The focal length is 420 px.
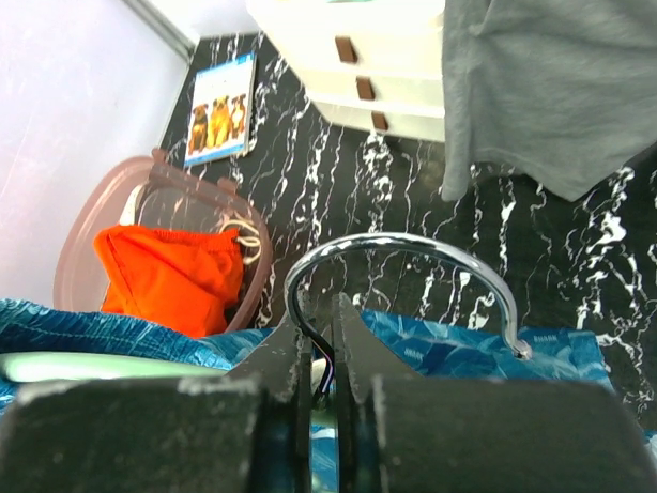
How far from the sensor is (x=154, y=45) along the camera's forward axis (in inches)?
36.39

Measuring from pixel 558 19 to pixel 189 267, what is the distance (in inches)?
21.23

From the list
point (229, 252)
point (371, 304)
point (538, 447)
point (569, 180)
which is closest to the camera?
point (538, 447)

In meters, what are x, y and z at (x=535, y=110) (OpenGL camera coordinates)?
(0.223, 0.146, -0.447)

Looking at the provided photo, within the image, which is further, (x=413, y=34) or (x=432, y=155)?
(x=432, y=155)

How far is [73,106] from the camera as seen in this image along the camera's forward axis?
31.35 inches

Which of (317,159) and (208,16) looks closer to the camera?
(317,159)

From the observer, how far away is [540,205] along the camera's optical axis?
56.1cm

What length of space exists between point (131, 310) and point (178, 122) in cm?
48.0

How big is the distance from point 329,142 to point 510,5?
0.45m

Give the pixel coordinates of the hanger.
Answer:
(400,241)

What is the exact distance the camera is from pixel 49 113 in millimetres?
761

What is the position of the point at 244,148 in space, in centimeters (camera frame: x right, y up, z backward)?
(-16.0, 18.7, -79.7)

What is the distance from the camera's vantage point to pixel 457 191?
523 mm

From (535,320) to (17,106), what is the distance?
884 mm

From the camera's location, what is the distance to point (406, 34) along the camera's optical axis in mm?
453

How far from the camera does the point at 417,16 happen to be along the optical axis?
1.383 ft

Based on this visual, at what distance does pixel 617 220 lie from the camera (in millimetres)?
519
